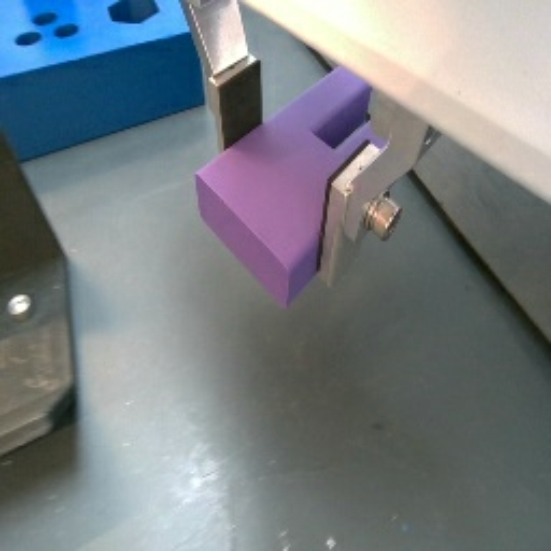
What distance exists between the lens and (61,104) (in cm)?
24.9

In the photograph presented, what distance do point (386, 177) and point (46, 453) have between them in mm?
178

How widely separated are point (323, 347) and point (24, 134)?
0.812 feet

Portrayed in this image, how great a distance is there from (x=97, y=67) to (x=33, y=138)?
0.065 m

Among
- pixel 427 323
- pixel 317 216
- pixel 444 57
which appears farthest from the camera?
pixel 427 323

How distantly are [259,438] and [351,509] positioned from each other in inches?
1.95

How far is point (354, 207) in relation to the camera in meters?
0.110

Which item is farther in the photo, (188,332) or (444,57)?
(188,332)

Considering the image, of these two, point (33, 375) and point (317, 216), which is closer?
point (317, 216)

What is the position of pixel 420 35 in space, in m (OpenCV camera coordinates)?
(0.029, -0.035, 0.065)

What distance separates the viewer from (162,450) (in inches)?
6.45

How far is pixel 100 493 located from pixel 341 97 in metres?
0.184

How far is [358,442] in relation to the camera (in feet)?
0.553

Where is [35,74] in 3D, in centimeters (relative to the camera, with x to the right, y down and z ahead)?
(-16.3, -10.5, 23.2)

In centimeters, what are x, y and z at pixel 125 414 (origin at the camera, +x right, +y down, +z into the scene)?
(-7.4, 5.4, 17.1)

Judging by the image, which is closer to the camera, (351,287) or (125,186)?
(351,287)

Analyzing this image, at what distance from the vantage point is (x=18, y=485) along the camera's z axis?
15.4cm

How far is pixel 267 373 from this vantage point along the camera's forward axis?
185mm

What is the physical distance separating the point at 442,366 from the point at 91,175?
261 millimetres

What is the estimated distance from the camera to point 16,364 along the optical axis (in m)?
0.175

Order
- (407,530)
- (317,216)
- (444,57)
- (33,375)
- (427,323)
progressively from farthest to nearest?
(427,323), (33,375), (407,530), (317,216), (444,57)

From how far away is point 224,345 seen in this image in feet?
0.629

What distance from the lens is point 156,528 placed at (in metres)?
0.148
